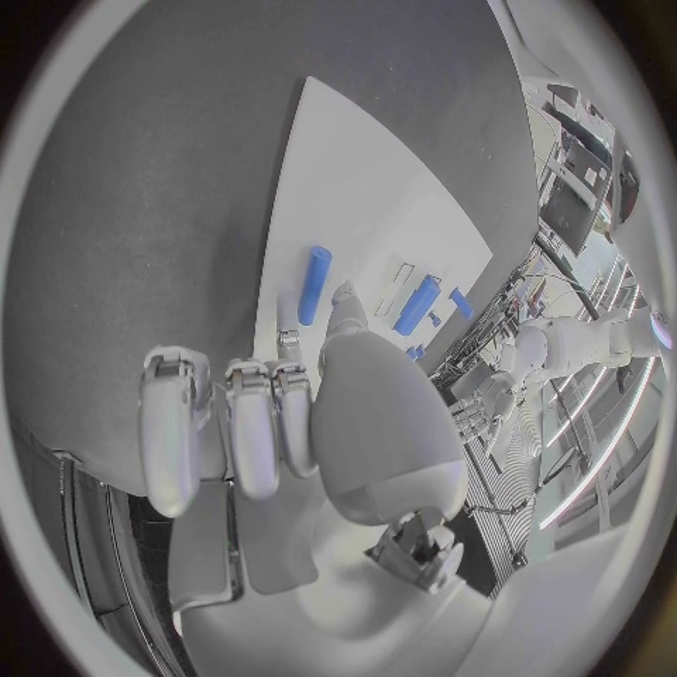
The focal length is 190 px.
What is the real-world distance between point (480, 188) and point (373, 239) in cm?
16.2

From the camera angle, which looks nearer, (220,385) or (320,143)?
(320,143)

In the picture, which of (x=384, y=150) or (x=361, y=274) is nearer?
(x=384, y=150)

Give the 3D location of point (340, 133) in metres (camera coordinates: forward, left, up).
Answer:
(0.084, -0.005, 0.092)

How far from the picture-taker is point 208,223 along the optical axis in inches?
3.47

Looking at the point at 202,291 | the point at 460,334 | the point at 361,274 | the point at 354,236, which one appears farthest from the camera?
the point at 460,334

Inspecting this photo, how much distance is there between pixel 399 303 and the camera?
0.205 meters

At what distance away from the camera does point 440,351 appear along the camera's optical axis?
0.588 metres

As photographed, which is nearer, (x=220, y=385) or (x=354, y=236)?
(x=354, y=236)

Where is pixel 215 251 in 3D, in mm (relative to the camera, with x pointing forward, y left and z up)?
(101, 73, 43)

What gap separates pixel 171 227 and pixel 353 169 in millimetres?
111

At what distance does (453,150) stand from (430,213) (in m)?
0.054

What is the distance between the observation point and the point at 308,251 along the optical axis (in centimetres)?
12.7

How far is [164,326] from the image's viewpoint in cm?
11.0

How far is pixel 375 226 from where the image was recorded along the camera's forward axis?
137 millimetres

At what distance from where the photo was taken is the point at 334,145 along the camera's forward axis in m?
0.087

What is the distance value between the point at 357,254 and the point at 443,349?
567mm

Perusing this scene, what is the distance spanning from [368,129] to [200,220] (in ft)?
0.351

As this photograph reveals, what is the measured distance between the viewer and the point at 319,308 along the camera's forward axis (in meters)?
0.169

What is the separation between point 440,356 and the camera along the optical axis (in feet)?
2.080

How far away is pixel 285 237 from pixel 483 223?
0.274 m

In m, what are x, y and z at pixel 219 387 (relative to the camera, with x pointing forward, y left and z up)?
(0.174, 0.117, -0.041)

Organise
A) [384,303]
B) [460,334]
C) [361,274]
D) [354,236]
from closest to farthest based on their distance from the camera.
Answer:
1. [354,236]
2. [361,274]
3. [384,303]
4. [460,334]
